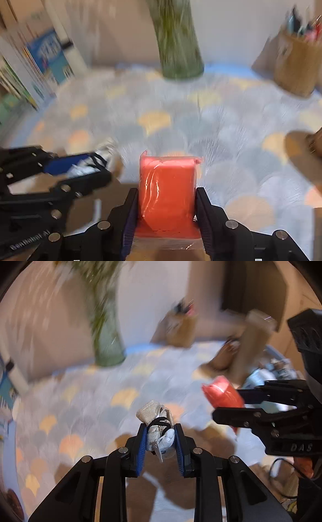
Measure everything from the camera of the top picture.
how about the spot at x=72, y=241, is it farther than 40 millimetres from the camera
(Y/N) Y.
Does the camera see the patterned cloth at x=232, y=130 at a greater distance than the orange packet at x=167, y=190? (Y/N) Y.
More than 250 millimetres between the camera and the spot at x=150, y=30? (Y/N) Y.
i need the depth for the spot at x=218, y=70
Roughly is fine. Write numbers in words. Three hundred thirty-four millimetres.
camera to the spot at x=270, y=53 distance pls
Roughly is fine. Write numbers in words. Two hundred eighty-nine millimetres.
How far back from the lens is the spot at x=87, y=164? Roughly is fine. Write numbers in words. One hundred fifty-six millimetres.
